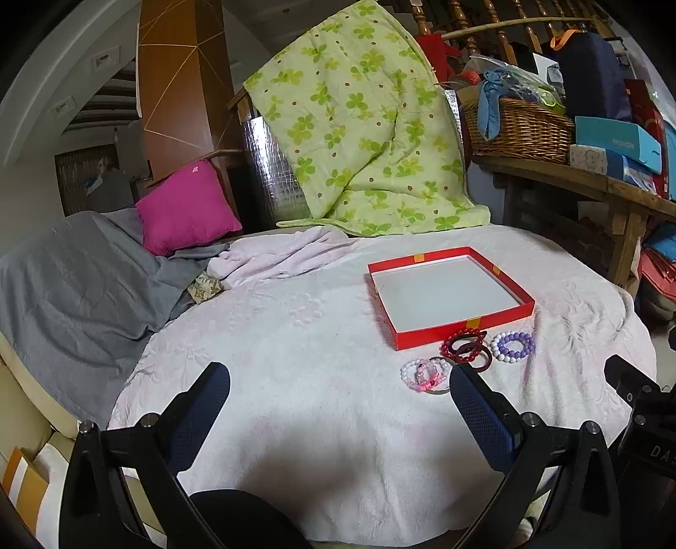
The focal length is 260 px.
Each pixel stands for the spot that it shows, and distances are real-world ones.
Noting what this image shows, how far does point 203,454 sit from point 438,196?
1081 millimetres

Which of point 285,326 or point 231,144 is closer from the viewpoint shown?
point 285,326

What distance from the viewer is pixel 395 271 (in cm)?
59.0

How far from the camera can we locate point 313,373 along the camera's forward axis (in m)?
0.371

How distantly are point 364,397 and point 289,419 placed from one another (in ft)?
0.336

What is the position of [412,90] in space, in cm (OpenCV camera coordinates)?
(31.9, -85.4, 83.1)

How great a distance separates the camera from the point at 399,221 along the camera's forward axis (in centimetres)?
91.3

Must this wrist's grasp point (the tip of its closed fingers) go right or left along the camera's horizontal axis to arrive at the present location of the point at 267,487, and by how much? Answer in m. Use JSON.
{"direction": "left", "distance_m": 0.078}

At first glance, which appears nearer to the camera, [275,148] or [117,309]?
[117,309]

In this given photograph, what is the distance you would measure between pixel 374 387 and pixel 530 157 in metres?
0.873

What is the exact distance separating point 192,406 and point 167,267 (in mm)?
790

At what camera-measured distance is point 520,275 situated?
481 millimetres

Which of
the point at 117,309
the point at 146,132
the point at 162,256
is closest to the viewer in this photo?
the point at 117,309

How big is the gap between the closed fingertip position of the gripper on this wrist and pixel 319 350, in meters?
0.292

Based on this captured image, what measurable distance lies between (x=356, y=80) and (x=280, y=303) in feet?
3.228

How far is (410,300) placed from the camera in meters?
0.476

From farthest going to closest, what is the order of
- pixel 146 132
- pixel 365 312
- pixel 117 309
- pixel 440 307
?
pixel 146 132
pixel 117 309
pixel 365 312
pixel 440 307

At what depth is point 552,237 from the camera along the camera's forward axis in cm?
87.5

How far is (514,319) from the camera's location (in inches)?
14.34

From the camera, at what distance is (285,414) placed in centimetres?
31.2

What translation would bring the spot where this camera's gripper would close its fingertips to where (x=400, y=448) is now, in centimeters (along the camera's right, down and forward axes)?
(7.0, 14.1, 11.2)

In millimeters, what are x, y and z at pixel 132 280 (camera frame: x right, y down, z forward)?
(-634, -29, 617)

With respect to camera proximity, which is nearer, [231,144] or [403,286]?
[403,286]

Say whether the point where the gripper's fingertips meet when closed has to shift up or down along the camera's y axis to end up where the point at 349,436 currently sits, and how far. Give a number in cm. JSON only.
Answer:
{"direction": "down", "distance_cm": 13.8}

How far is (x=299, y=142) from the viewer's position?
99.3 cm

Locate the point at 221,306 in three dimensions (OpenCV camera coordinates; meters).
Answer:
(-0.301, 0.043, 0.626)

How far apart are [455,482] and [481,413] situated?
0.203m
